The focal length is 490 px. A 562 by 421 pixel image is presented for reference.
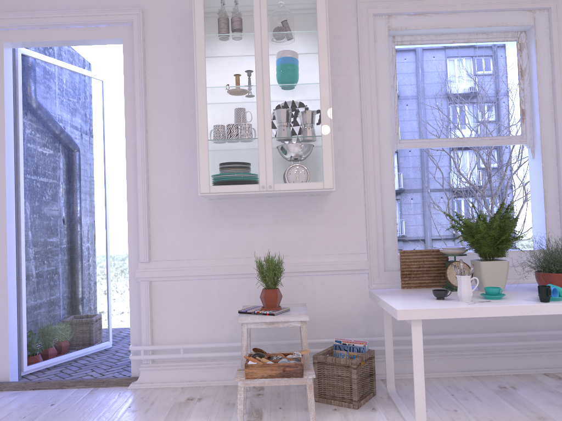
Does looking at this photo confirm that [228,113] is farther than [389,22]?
No

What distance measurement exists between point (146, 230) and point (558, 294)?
2432 mm

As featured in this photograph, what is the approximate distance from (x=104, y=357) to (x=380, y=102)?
2.99m

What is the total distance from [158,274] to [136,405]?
32.3 inches

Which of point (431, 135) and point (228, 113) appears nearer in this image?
point (228, 113)

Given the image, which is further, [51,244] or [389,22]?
[51,244]

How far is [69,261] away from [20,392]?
1.07 meters

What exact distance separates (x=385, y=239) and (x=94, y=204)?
2497 millimetres

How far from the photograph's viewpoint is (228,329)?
10.8 ft

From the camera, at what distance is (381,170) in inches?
132

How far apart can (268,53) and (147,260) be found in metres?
1.55

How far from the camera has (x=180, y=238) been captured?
3305 millimetres

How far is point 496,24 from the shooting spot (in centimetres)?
339

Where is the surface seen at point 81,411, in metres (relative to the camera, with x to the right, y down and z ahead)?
(-1.15, 1.17, 2.82)

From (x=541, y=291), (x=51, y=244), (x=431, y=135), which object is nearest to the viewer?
(x=541, y=291)

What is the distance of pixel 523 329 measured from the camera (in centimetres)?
328

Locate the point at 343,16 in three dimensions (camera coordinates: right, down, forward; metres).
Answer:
(0.43, -1.34, 3.36)

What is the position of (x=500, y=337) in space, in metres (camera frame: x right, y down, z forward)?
(1.48, 0.86, 3.28)

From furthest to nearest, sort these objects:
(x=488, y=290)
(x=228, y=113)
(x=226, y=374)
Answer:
(x=226, y=374), (x=228, y=113), (x=488, y=290)

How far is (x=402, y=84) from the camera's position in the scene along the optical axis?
349 centimetres

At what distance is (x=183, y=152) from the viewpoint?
10.9 ft

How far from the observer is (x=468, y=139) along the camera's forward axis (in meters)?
3.47

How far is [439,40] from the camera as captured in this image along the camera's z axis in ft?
11.5
